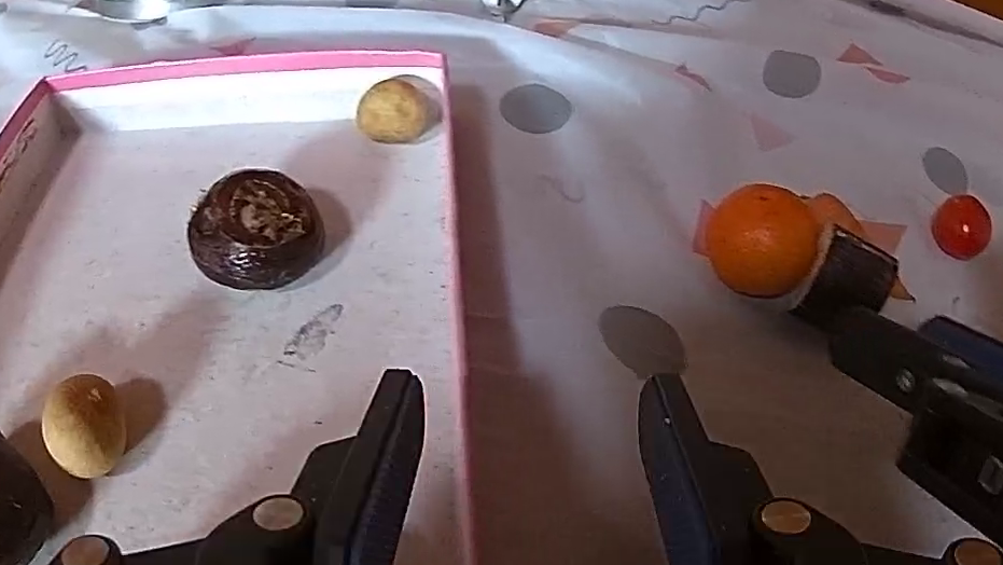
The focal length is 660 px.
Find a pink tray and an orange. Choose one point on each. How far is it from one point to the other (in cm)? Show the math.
Pink tray: at (57, 266), depth ~ 19.6 cm
Orange: at (763, 232), depth ~ 20.7 cm
Offset across the image ~ 24.8 cm
Depth offset = 20.7 - 19.6 = 1.1 cm
Straight-line distance = sqrt(offset across the image**2 + depth offset**2) = sqrt(24.8**2 + 1.1**2) = 24.8 cm
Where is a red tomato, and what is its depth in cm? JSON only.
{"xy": [961, 226], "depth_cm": 24.6}
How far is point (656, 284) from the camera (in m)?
0.220
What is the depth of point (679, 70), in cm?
30.4
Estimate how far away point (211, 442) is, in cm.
16.1
